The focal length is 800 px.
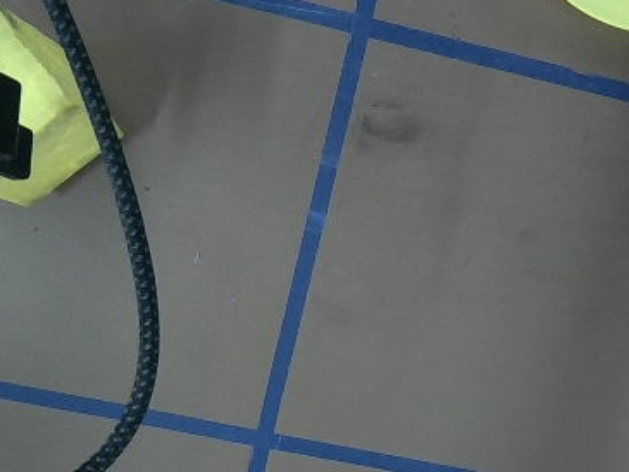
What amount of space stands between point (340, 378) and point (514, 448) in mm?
115

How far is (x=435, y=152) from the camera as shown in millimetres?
437

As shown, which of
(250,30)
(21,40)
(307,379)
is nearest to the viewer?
(21,40)

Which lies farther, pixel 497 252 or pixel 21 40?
pixel 497 252

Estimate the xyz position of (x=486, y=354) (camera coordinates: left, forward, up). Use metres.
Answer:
(-0.100, 0.458, -0.069)

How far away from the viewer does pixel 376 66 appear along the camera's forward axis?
0.428m

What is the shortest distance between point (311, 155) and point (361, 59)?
0.188 feet

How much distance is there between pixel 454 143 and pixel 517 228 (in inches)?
2.38

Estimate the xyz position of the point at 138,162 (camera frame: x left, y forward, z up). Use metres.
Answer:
(0.094, 0.433, 0.039)

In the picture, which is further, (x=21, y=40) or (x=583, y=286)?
(x=583, y=286)

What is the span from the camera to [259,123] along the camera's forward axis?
43.1 cm

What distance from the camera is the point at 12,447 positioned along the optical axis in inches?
18.05

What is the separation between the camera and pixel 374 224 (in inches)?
17.44

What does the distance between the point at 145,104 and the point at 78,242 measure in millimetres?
83

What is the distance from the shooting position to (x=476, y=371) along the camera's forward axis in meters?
0.460

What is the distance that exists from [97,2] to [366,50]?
140 millimetres

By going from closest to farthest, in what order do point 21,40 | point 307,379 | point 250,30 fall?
point 21,40
point 250,30
point 307,379

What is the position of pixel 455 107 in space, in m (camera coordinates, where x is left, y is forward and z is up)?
(-0.077, 0.433, 0.069)

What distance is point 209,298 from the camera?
44.7cm

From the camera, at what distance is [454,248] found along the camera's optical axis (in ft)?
1.466

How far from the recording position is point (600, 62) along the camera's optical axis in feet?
1.416

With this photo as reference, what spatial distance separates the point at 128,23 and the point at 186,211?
0.331ft
